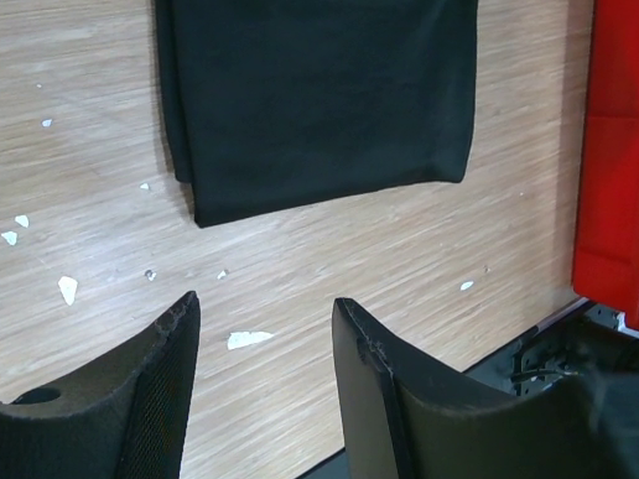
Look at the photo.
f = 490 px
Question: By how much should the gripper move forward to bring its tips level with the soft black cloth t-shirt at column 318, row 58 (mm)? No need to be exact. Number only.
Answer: 197

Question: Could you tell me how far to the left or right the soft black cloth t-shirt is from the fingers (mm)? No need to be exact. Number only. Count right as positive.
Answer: 29

